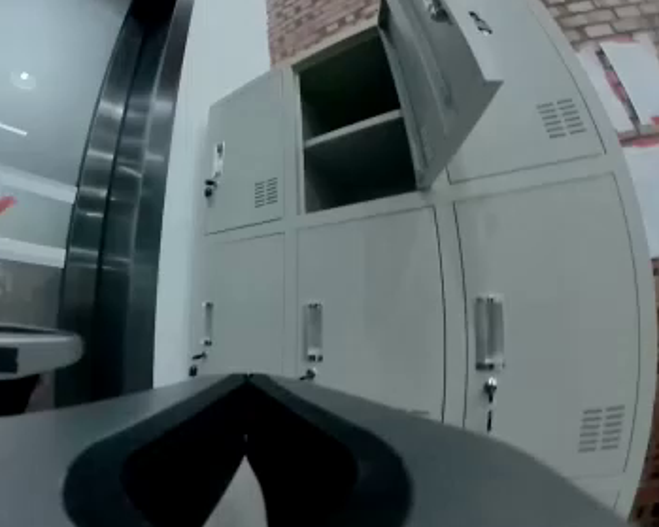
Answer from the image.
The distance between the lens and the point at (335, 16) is 109 centimeters.
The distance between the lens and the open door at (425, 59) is 35 centimeters.
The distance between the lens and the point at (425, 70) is 37 centimeters.
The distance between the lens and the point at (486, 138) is 43 centimeters.
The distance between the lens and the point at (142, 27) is 74 centimeters.
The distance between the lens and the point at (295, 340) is 54 centimeters.
